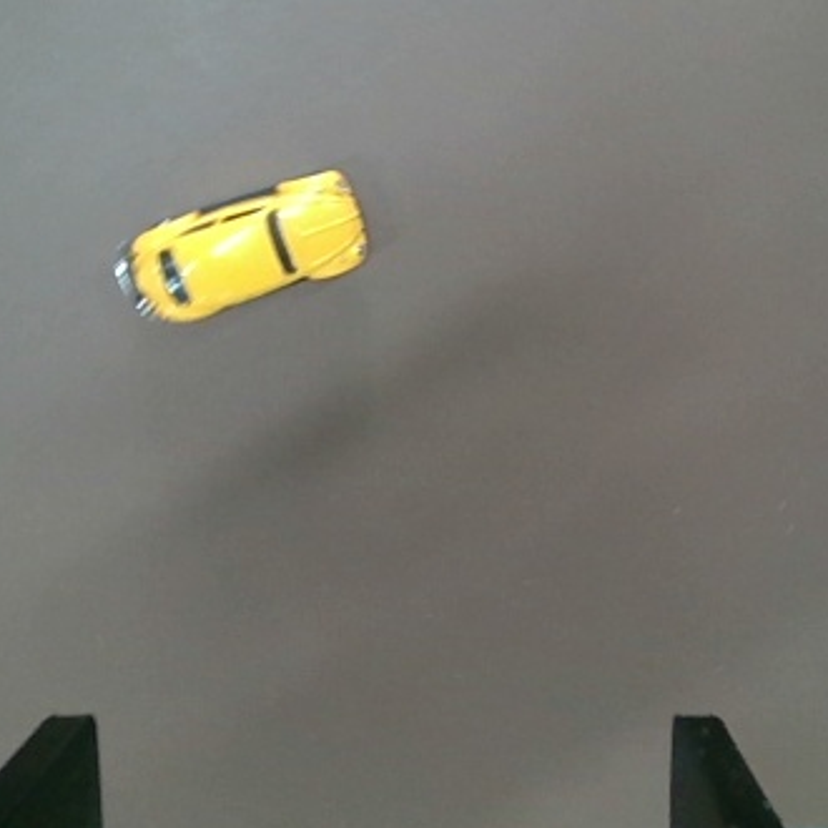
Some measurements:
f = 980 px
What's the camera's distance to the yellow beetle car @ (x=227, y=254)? Approximately 0.431 m
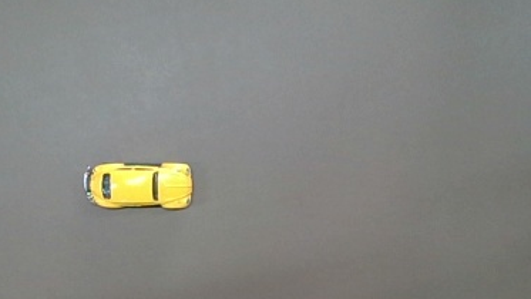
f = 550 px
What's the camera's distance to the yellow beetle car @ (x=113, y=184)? Approximately 0.568 m
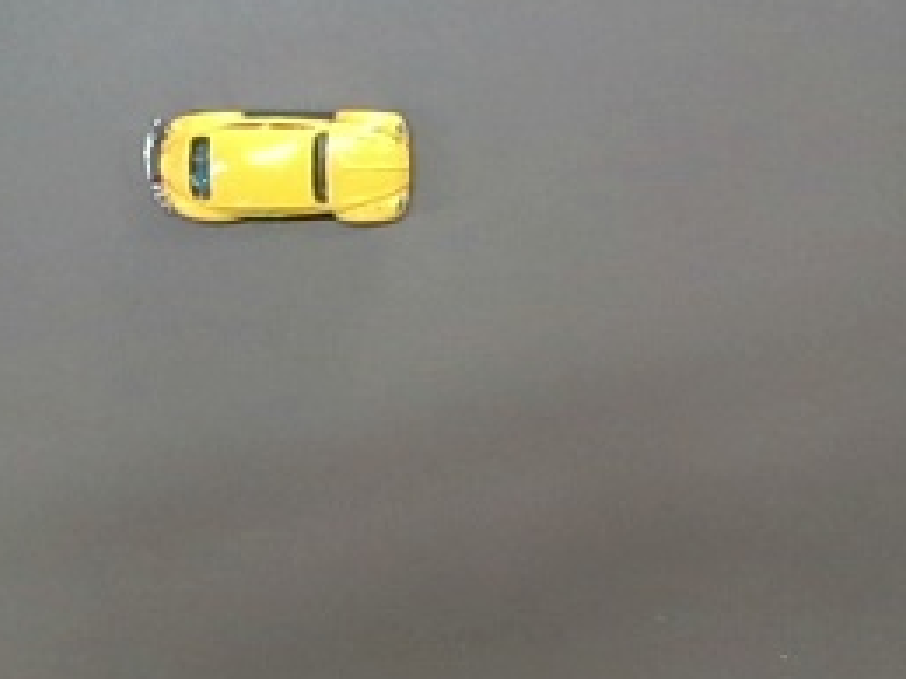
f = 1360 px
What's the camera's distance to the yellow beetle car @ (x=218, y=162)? Approximately 0.567 m
